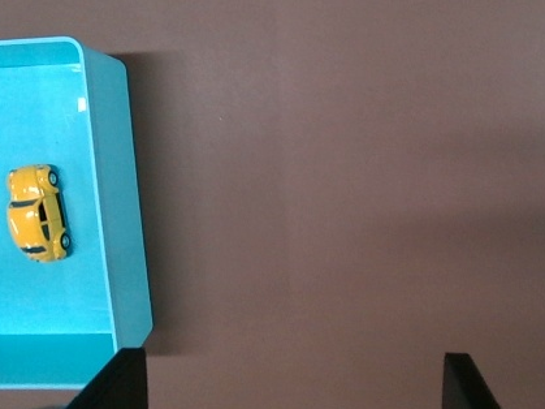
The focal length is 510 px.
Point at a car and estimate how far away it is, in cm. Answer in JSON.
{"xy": [38, 214], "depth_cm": 51.9}
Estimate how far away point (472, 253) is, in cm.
53.1
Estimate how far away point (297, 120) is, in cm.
52.0
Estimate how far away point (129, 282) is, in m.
0.510
